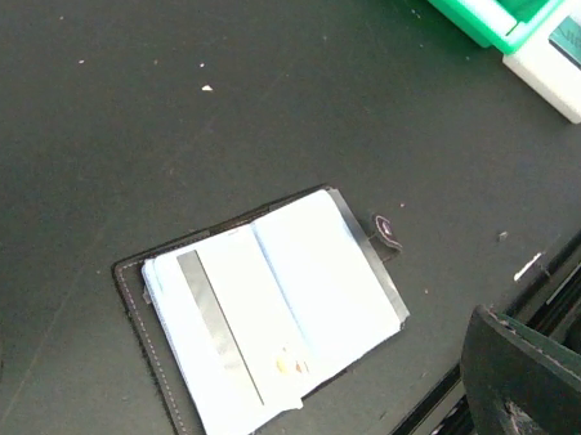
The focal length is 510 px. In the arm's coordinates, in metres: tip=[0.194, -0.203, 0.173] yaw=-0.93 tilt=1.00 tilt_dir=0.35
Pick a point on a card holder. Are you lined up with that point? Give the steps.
Card holder: at (144, 333)
Spot straight below the gripper: (85, 391)
Error right in the image ≈ 0.024 m
Error up in the image ≈ 0.027 m
Image right, in the arm's axes = (cos(yaw), sin(yaw)) = (cos(-0.93), sin(-0.93)) = (0.598, -0.802)
Image up, in the arm's axes = (-sin(yaw), cos(yaw)) = (0.802, 0.598)
Move = error right × image right + error up × image up = 0.024 × (0.598, -0.802) + 0.027 × (0.802, 0.598) = (0.036, -0.003) m
Goal = tip + move = (0.194, -0.203) + (0.036, -0.003) = (0.230, -0.206) m
Length of the move = √(0.036² + (-0.003)²) = 0.036 m
Lined up (within 0.02 m)? 0.036 ≥ 0.02, so no
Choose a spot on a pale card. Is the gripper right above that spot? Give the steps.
Pale card: at (217, 321)
Spot straight below the gripper: (85, 391)
Error right in the image ≈ 0.058 m
Error up in the image ≈ 0.034 m
Image right, in the arm's axes = (cos(yaw), sin(yaw)) = (cos(-0.93), sin(-0.93)) = (0.598, -0.802)
Image up, in the arm's axes = (-sin(yaw), cos(yaw)) = (0.802, 0.598)
Move = error right × image right + error up × image up = 0.058 × (0.598, -0.802) + 0.034 × (0.802, 0.598) = (0.062, -0.026) m
Goal = tip + move = (0.194, -0.203) + (0.062, -0.026) = (0.256, -0.229) m
Length of the move = √(0.062² + (-0.026)²) = 0.067 m
Lined up (within 0.02 m)? 0.067 ≥ 0.02, so no
